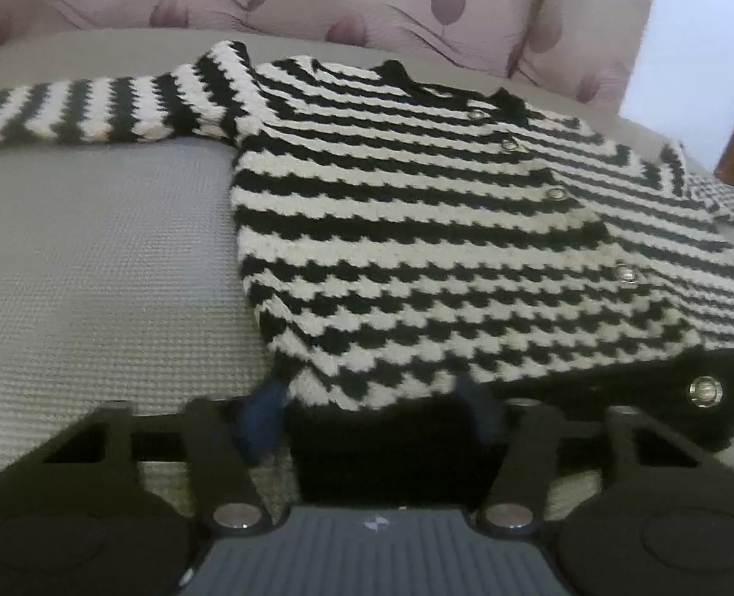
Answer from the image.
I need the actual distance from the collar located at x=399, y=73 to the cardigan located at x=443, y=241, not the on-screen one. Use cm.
Roughly 30.9 cm.
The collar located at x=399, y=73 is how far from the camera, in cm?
Roughly 46.5 cm from the viewpoint.
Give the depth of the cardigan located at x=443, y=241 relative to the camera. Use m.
0.244 m.
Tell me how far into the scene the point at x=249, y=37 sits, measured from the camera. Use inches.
20.9 in.
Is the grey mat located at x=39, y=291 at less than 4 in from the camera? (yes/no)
No
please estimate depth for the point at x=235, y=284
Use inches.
Close to 7.8 in.
